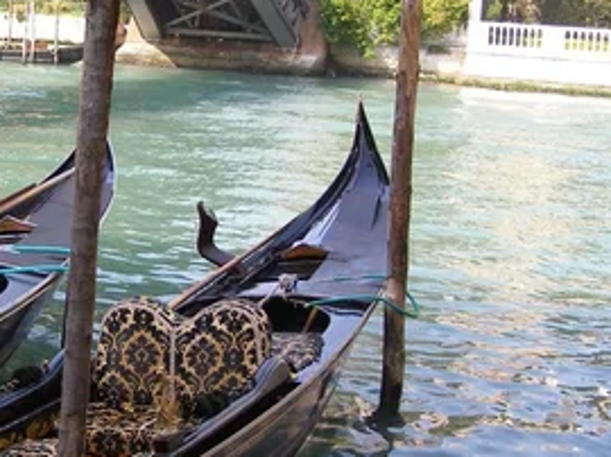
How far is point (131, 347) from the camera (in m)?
4.488
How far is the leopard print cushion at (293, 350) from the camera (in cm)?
504.9
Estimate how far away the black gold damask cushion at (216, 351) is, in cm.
445.3
